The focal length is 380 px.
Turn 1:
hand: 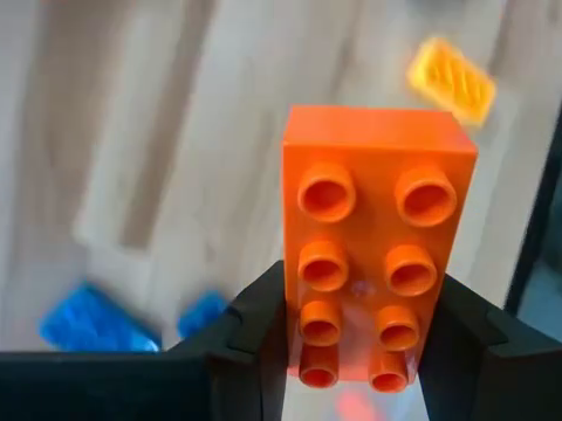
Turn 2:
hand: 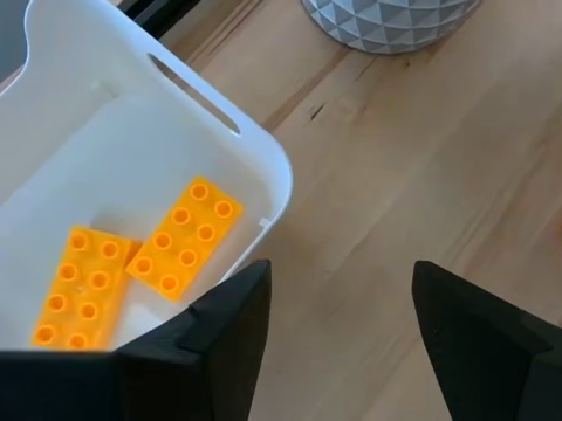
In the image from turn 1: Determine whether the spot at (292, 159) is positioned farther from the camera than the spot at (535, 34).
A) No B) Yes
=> A
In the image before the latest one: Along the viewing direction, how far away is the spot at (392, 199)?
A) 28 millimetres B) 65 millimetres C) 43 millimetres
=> B
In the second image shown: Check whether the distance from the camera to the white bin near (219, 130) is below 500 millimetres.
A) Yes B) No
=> A
